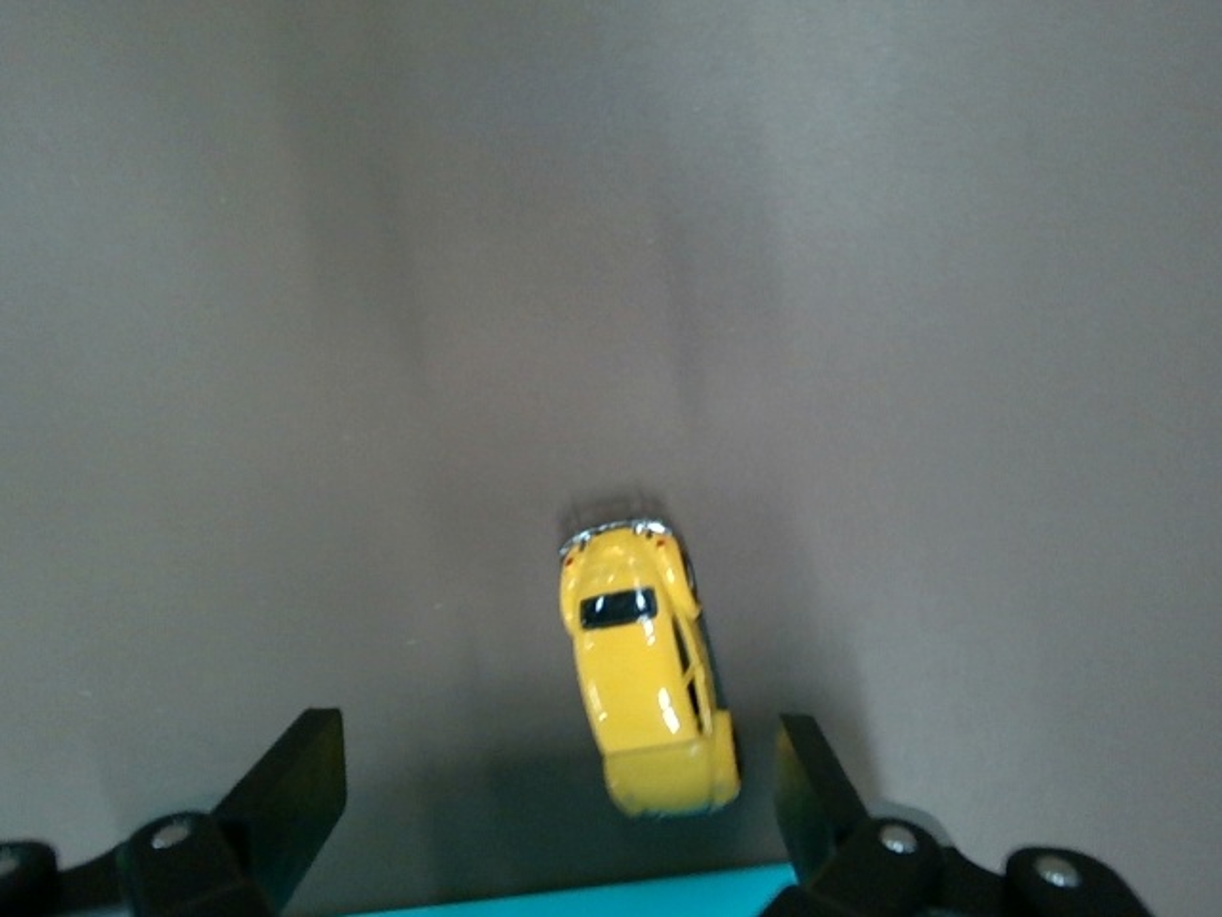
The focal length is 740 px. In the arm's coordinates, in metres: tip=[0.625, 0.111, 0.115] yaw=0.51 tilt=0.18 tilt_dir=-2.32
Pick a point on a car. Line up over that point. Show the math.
Car: at (631, 600)
Where the gripper would land: (621, 605)
Gap right in the picture ≈ 0.003 m
Gap up in the picture ≈ 0.002 m
Picture right, in the arm's axes = (cos(yaw), sin(yaw)) = (cos(0.51), sin(0.51)) = (0.873, 0.488)
Picture up, in the arm's axes = (-sin(yaw), cos(yaw)) = (-0.488, 0.873)
Move = gap right × picture right + gap up × picture up = 0.003 × (0.873, 0.488) + 0.002 × (-0.488, 0.873) = (0.002, 0.003) m
Goal = tip + move = (0.625, 0.111) + (0.002, 0.003) = (0.627, 0.114) m
Distance to move = √(0.002² + 0.003²) = 0.004 m
Lined up before the move (within 0.02 m)? 0.004 < 0.02, so yes
